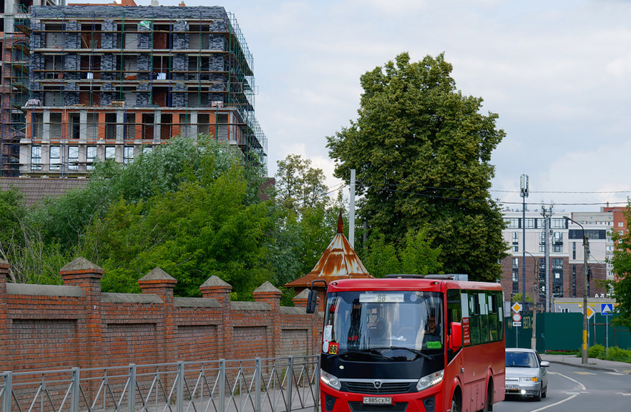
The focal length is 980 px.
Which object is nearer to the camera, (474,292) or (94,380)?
(94,380)

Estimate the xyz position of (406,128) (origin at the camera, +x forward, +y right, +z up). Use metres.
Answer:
(50.23, 4.68, 4.01)

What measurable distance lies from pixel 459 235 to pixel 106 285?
88.4 feet

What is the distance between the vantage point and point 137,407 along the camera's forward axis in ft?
48.0

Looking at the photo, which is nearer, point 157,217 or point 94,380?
point 94,380

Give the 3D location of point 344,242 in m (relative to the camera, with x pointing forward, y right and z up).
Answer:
(29.46, 0.88, -1.09)

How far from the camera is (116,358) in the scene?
18.7 meters

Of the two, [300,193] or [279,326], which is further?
[300,193]

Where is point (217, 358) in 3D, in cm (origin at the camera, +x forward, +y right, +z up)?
(2348, -233, -363)

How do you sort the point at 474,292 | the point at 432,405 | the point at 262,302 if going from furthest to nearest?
the point at 262,302
the point at 474,292
the point at 432,405

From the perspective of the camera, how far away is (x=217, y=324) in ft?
76.6

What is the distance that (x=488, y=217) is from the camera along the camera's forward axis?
50.5 meters

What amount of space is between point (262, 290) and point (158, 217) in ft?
21.6

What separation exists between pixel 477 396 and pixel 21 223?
2070 centimetres

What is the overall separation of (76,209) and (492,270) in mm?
20775

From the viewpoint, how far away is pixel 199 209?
3099 centimetres

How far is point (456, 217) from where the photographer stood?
1932 inches

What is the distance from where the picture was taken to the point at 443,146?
165 feet

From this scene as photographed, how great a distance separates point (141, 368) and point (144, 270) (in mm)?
9357

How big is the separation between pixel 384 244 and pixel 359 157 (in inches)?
225

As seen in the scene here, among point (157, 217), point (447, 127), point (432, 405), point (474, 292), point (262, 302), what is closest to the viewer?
point (432, 405)

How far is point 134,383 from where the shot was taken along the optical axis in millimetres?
14145

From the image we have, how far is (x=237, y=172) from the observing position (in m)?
33.6
